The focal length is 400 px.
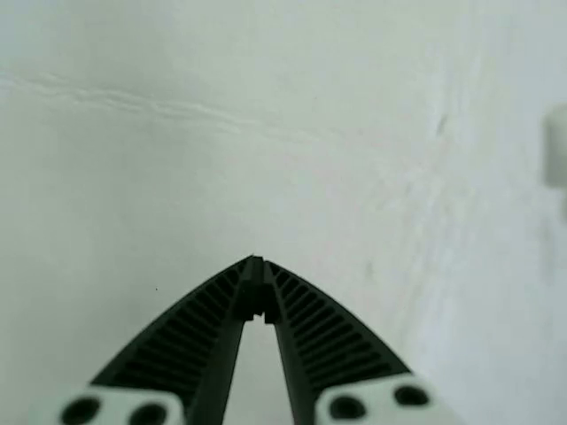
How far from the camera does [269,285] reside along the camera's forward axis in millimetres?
117

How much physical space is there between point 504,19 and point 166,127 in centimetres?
20.3

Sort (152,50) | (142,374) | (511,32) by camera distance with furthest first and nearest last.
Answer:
1. (152,50)
2. (511,32)
3. (142,374)

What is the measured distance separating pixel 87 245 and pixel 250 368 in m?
0.14

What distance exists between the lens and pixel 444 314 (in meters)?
0.23

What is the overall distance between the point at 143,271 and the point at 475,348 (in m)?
0.20

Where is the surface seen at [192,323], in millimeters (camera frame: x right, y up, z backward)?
(-23, -28, -101)

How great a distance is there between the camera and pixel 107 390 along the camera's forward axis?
78 millimetres

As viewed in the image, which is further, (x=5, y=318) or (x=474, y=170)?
(x=5, y=318)

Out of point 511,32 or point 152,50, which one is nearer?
point 511,32

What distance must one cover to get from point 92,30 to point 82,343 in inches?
8.21

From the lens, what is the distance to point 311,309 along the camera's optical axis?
0.343ft

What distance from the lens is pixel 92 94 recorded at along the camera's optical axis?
26.4 cm

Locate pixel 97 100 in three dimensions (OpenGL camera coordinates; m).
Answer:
(-0.122, 0.074, -0.264)

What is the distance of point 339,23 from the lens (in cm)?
23.1

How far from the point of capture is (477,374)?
22.3 cm

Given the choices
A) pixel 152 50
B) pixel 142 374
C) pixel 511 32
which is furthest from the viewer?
pixel 152 50

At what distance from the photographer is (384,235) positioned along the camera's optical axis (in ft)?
0.76

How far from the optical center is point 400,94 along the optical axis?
22.6cm

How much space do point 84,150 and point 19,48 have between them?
8.7 cm

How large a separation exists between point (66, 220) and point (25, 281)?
0.178 feet

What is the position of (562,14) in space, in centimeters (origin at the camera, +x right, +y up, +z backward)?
(14.7, 10.5, -20.9)

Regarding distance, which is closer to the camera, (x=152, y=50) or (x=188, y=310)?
(x=188, y=310)
